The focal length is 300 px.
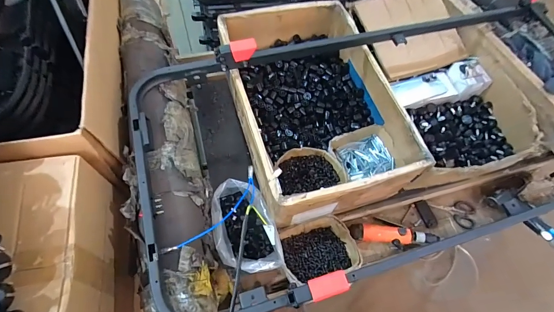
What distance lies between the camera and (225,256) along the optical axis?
59.2 centimetres

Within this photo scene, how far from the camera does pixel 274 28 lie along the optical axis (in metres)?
0.83

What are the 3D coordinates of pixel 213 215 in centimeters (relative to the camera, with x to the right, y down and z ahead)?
(-13.1, 12.2, 62.6)

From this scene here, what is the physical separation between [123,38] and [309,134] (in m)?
0.50

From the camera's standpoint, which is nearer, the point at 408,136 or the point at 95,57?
the point at 95,57

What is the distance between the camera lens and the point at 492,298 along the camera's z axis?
122.4cm

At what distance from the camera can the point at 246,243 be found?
66.9cm

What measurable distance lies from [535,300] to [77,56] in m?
1.58

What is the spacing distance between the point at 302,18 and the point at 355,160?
41.8 cm

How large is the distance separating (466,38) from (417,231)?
0.57 metres

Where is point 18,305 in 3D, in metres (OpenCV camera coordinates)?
(-0.337, 0.195, 0.402)

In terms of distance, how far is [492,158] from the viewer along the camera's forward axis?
30.39 inches

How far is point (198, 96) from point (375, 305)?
1103 mm

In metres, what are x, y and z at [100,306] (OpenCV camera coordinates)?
(-0.281, 0.240, 0.490)

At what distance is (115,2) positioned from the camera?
0.74 metres

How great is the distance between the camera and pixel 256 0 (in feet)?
4.69

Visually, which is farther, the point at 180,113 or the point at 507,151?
the point at 507,151

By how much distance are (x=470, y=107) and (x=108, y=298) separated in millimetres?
978

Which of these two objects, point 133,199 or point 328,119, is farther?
point 328,119

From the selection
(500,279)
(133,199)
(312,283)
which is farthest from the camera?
(500,279)

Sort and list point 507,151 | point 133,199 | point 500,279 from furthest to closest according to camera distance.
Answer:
point 500,279 > point 507,151 > point 133,199

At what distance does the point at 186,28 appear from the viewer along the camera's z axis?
194.0cm
